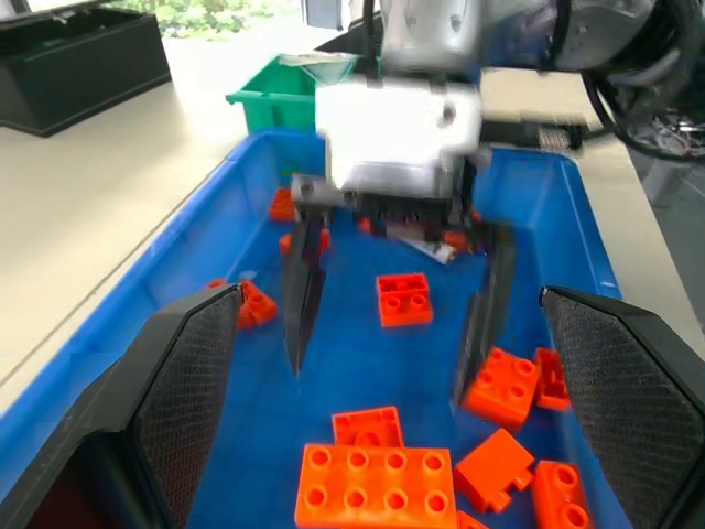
> closer one? the point at column 379, row 217 / the point at column 590, row 434
the point at column 590, row 434
> Tell me the distance from the viewpoint to the point at column 397, row 431.
18.8 cm
> what depth is the point at column 396, row 97 at
13.0 cm
> I'm trying to figure out if the point at column 196, row 322 or the point at column 15, row 378 is closer to the camera. Which?
the point at column 196, row 322
> Where along the depth axis is the point at column 386, row 141, counting from the camera?
13.7 cm
> Please compute the straight-line distance between the point at column 396, row 97 and the point at column 15, row 378.
24.2 cm
> How far does the point at column 397, row 431 sit from the point at column 196, row 322?
13.7 cm
